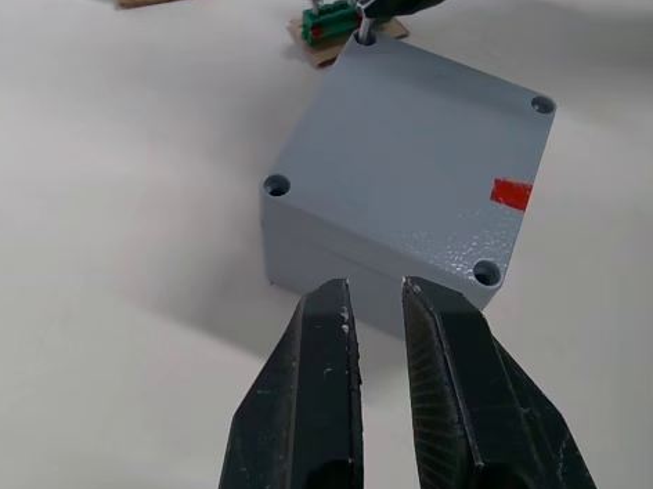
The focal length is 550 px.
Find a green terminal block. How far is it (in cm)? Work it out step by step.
Location: (338, 18)
Edges: (323, 5), (334, 38)
Size in the image = sqrt((334 - 323)^2 + (38 - 5)^2) = 35 px
Actual size: about 1.4 cm
Distance = focal length * actual size / size in the image = 550 * 1.4 / 35 = 22.0 cm
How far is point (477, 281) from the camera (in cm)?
14.5
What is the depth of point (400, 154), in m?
0.159
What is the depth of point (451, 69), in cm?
17.5
